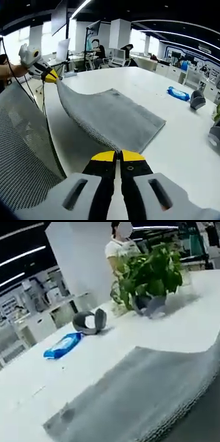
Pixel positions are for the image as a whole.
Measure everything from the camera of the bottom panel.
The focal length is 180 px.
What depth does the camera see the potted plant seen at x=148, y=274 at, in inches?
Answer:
30.1 inches.
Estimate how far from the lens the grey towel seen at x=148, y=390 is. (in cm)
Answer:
35.5 centimetres.
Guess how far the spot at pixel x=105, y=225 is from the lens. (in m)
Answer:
3.454 metres.
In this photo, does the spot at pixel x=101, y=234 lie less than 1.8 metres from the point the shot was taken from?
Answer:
Nope.
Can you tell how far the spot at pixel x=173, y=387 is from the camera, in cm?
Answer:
33.2 centimetres.
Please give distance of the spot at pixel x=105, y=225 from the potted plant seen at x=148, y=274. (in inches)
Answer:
133.9 inches.
